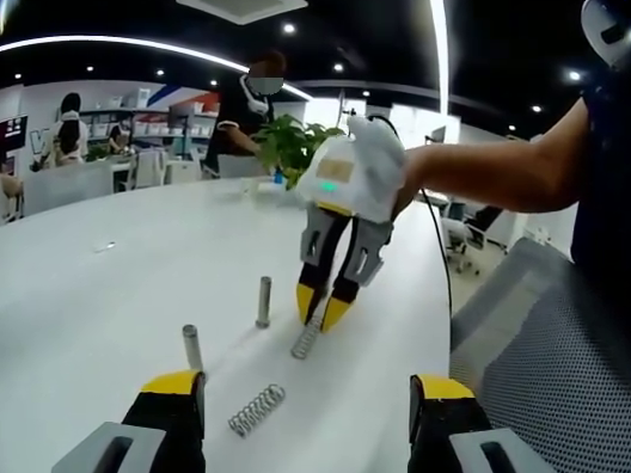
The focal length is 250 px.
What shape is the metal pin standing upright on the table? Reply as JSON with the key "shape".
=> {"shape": "cylindrical"}
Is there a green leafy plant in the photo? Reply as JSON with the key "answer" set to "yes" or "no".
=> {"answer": "yes"}
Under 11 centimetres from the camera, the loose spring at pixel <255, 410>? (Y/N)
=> N
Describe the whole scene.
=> A hand-held gripper with yellow tips reaches down to a white table where small metal springs and pins are set out. Behind it is an office with a leafy plant, people, desks and shelves. The ceiling is dark with bright strip lights and small spotlights.
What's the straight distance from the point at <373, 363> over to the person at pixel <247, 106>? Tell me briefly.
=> Straight line: 133.2 centimetres.
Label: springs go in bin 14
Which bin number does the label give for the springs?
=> Bin 14
